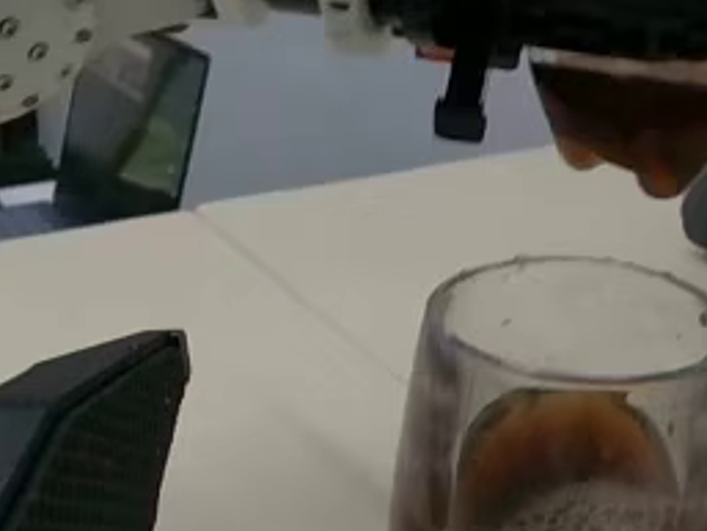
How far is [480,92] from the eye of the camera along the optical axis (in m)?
0.254

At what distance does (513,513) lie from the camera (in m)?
0.188

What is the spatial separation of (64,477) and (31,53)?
0.728 ft

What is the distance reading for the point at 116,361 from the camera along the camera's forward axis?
0.088 metres

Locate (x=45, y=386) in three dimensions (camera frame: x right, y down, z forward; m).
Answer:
(-0.023, 0.009, 0.082)

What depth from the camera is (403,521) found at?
208 mm

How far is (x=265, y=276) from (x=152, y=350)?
53.3cm

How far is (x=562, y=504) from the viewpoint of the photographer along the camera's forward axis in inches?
7.28

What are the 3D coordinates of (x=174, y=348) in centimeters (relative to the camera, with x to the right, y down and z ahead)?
(-1.6, 0.8, 10.1)

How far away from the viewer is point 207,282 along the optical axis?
61.7cm

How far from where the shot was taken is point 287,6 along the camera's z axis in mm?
274

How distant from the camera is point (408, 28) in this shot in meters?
0.258

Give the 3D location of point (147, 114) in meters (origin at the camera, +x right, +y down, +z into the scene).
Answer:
(-0.175, -0.129, 0.938)

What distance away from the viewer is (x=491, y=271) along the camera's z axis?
224 millimetres
